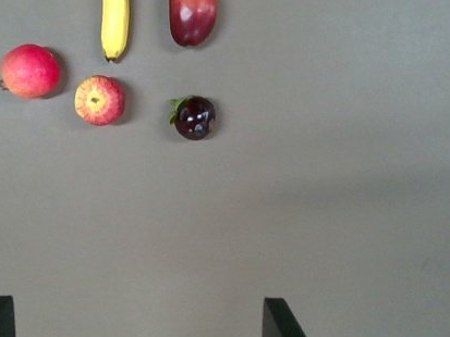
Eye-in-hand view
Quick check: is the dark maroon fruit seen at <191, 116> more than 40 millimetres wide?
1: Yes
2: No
1
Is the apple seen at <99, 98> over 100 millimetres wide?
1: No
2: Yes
1
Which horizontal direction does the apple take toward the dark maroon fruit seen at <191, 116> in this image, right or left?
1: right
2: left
1
